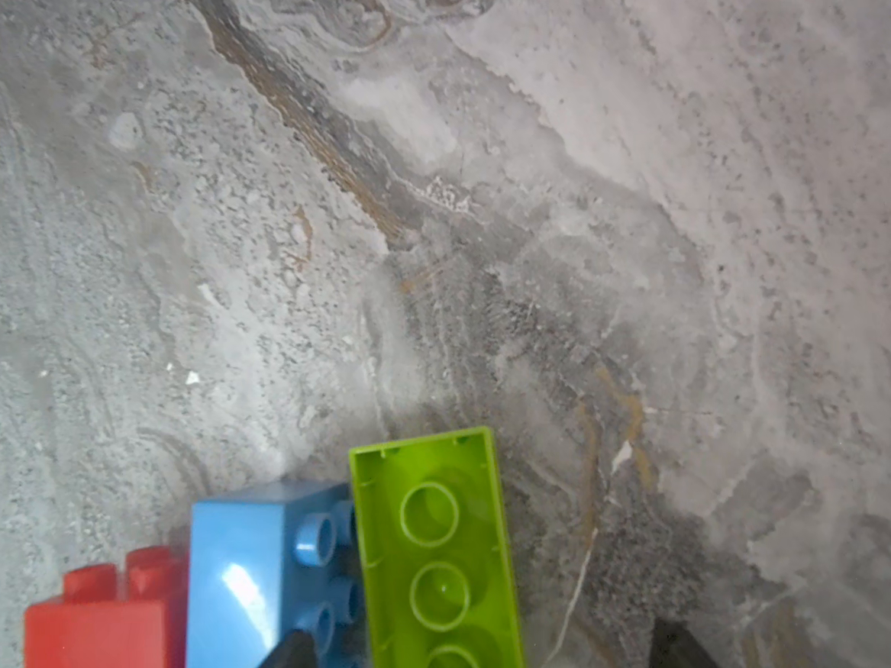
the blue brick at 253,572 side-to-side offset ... left 4.1 centimetres
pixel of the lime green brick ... 440,595
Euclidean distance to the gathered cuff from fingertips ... not visible
